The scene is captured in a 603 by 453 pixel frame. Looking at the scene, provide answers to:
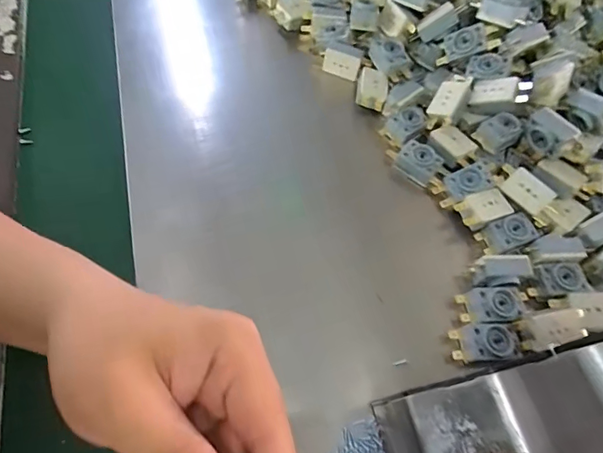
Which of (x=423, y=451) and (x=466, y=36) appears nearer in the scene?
(x=423, y=451)

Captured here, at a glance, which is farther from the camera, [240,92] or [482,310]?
[240,92]

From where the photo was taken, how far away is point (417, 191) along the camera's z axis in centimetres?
38.7

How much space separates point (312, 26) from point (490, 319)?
0.357 meters

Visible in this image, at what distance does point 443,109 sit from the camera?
382mm

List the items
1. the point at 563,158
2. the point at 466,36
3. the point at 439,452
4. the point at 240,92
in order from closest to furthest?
1. the point at 439,452
2. the point at 563,158
3. the point at 466,36
4. the point at 240,92

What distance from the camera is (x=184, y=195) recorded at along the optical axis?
0.609 meters

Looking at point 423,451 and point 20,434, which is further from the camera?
point 20,434

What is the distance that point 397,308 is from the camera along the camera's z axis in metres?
0.397

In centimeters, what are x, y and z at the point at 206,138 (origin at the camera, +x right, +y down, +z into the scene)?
(-13.1, -12.2, 56.3)

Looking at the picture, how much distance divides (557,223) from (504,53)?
6.61 inches

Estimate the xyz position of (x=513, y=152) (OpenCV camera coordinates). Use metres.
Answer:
(0.197, -0.068, 0.380)

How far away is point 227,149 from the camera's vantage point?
57.7cm

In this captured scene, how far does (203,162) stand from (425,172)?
1.102 ft

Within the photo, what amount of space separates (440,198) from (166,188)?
1.314 ft

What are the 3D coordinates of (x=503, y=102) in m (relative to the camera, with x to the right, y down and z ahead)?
(0.183, -0.112, 0.368)

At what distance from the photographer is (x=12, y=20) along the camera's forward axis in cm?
47.3

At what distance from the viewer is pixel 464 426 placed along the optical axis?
0.686ft

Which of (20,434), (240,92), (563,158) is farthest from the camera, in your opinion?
(240,92)

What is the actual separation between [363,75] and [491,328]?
0.269 meters

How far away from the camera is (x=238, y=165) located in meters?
0.594

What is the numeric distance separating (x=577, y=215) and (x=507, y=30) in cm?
18.5

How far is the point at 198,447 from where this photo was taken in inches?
5.66
